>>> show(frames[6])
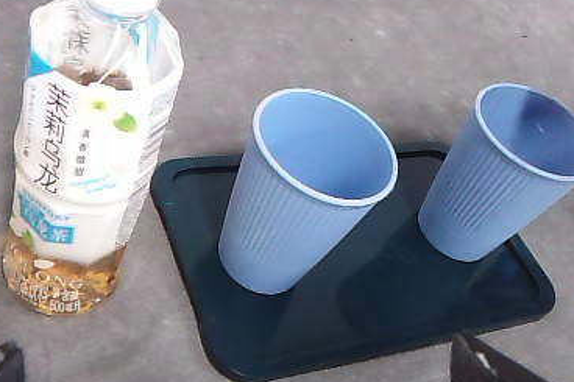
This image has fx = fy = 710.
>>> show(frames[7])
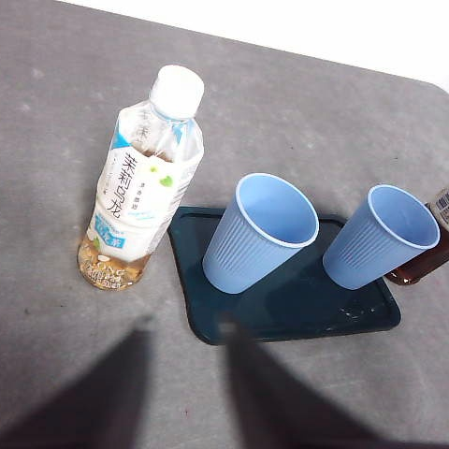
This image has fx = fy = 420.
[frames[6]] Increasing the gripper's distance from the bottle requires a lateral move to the right.
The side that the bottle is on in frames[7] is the left.
